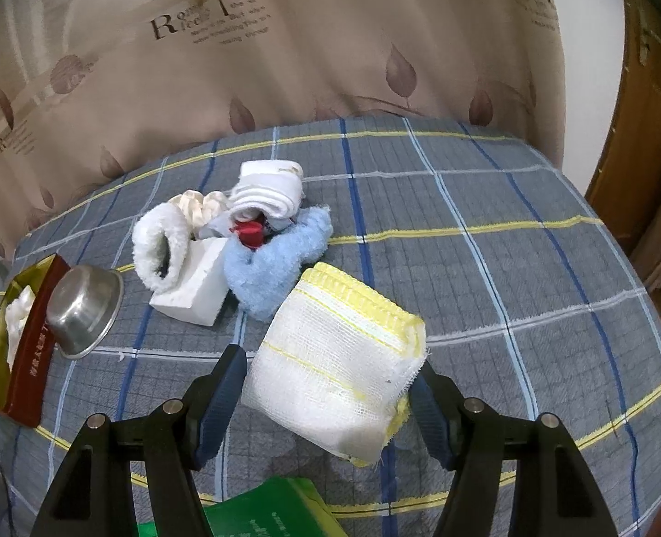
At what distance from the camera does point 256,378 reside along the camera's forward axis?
11.2 cm

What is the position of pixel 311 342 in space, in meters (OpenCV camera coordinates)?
(-0.007, 0.029, 0.108)

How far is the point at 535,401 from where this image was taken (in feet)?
0.46

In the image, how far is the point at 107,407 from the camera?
0.17 metres

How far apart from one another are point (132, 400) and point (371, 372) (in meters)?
0.21

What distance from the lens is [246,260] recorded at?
204mm

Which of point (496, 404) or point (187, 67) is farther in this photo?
point (187, 67)

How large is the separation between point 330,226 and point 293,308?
5.31 inches

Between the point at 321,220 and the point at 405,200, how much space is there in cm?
11.2

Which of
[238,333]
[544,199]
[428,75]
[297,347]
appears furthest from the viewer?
[428,75]

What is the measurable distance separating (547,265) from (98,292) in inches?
18.01

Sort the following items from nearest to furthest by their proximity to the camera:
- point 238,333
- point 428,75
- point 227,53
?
point 238,333 → point 227,53 → point 428,75

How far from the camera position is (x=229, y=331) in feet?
0.70

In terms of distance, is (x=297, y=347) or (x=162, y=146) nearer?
(x=297, y=347)

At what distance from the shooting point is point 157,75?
315 mm

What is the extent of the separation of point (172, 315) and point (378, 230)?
0.20 metres

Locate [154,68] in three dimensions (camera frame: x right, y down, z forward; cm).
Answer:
(-28.0, -32.7, 30.5)

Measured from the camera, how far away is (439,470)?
0.422ft

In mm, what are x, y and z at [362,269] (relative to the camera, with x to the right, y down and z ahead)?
(27, 1, 239)

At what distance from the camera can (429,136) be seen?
388mm

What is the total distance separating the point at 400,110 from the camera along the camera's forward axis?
1.379 feet

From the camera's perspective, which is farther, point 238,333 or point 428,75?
point 428,75

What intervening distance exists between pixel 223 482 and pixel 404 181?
1.120 feet
